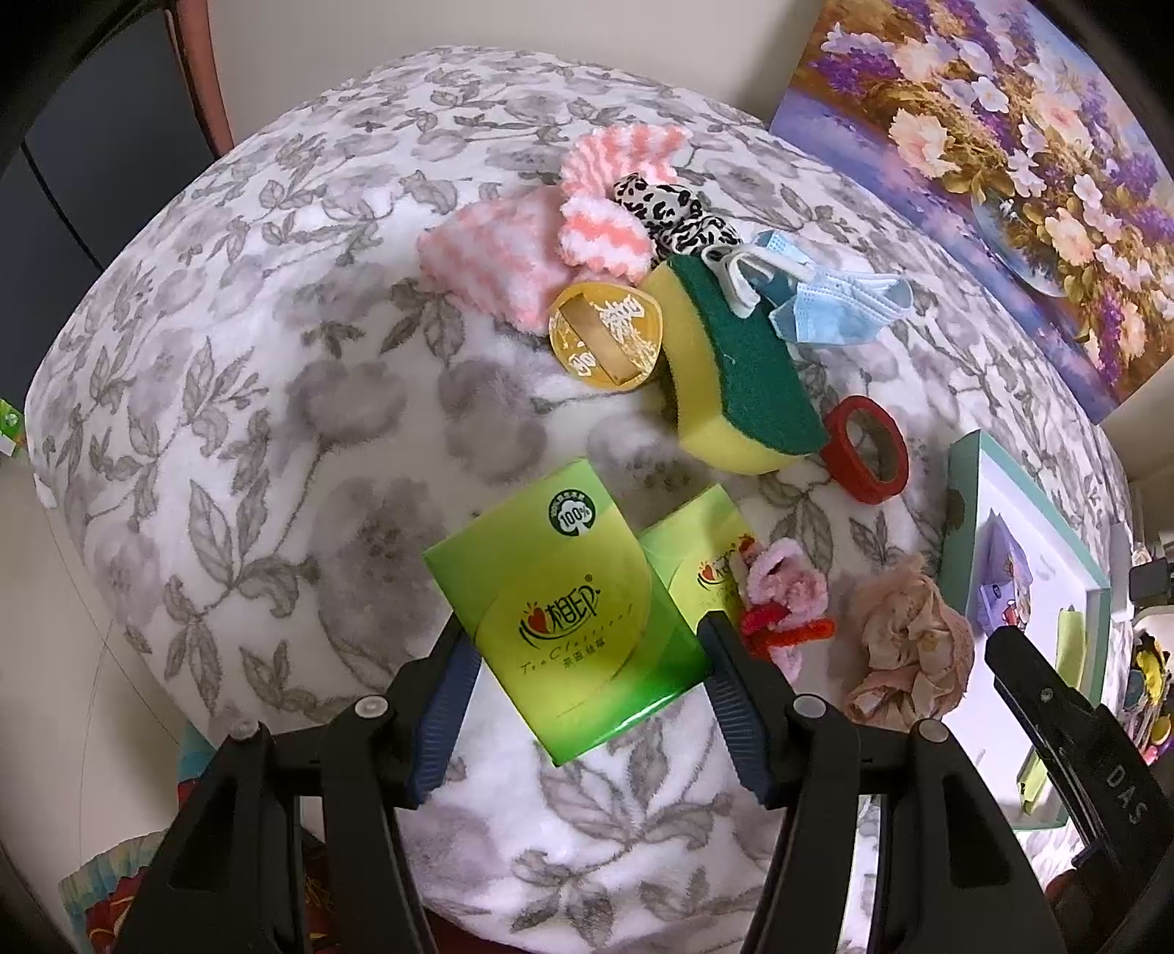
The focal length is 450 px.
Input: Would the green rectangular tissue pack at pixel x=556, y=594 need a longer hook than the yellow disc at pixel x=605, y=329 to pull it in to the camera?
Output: no
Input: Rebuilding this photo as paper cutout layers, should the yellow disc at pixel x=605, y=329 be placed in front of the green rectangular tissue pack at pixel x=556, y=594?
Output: no
